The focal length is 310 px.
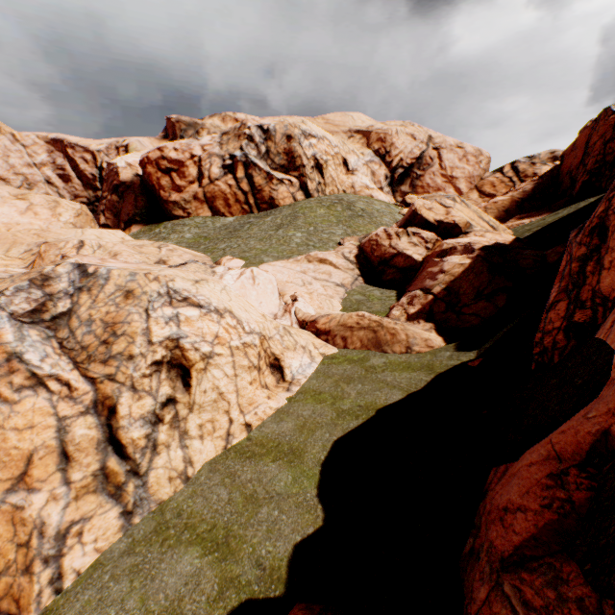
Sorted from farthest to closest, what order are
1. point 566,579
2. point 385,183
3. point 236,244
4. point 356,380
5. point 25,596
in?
1. point 385,183
2. point 236,244
3. point 356,380
4. point 25,596
5. point 566,579

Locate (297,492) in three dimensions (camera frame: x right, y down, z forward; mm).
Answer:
(-288, 5273, 8766)

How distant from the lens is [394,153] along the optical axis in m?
62.0

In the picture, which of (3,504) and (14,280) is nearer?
(3,504)

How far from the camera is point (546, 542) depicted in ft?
14.4

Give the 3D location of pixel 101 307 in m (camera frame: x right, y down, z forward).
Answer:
(-6.94, 0.02, 10.35)

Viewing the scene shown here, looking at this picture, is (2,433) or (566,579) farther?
(2,433)

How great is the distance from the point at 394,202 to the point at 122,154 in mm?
54098

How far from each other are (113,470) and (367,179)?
61641 mm

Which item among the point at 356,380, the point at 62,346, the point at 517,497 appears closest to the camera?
the point at 517,497

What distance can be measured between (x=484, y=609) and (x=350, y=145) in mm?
67162

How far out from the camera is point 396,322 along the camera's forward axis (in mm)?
16312

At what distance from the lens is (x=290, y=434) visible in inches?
432

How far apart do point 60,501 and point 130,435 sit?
205 centimetres

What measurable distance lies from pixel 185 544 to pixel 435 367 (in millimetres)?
10609

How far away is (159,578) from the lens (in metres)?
7.30

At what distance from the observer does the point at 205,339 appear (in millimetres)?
11102

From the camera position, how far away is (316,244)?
32.2 metres

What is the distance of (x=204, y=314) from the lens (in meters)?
11.5

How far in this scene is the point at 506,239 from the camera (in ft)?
77.5

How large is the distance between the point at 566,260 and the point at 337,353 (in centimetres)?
1012

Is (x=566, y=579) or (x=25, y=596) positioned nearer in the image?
(x=566, y=579)

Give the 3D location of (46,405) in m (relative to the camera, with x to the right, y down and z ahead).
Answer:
(-7.18, 2.71, 8.46)
